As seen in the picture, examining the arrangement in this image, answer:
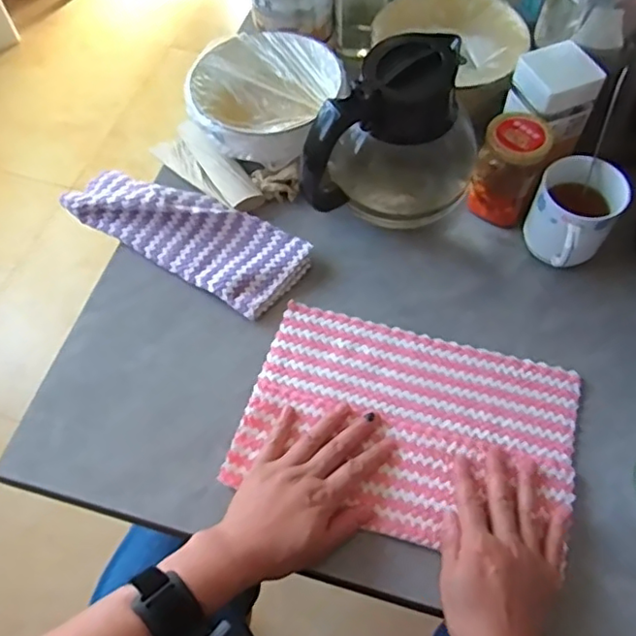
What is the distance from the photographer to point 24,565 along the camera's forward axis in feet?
3.55

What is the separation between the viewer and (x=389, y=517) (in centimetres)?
50.5

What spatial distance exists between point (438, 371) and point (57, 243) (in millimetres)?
1112

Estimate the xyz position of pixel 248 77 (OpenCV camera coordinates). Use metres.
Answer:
(-0.080, -0.279, 0.691)

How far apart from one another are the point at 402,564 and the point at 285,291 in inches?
11.20

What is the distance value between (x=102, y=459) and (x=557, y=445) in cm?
41.2

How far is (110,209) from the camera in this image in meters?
0.66

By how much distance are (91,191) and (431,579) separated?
535mm

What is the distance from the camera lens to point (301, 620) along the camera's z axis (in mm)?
1040

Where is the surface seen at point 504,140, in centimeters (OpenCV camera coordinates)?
(18.2, -17.4, 58.4)

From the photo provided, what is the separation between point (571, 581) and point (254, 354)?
338mm

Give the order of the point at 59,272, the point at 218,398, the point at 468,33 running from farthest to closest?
the point at 59,272, the point at 468,33, the point at 218,398

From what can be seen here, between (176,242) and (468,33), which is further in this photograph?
(468,33)

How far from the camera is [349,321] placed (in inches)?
23.68

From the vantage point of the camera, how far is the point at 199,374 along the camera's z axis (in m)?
0.59

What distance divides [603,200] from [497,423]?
0.809 feet

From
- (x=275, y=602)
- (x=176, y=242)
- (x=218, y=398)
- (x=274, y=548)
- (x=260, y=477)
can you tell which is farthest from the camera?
(x=275, y=602)

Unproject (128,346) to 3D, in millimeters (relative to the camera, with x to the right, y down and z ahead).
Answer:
(-191, 29, 601)

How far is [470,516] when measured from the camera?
0.48 meters

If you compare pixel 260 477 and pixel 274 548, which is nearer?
pixel 274 548

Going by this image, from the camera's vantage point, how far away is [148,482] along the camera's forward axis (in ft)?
1.77

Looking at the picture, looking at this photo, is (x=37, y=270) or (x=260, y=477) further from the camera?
(x=37, y=270)

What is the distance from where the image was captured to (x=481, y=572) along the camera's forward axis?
44.1 centimetres
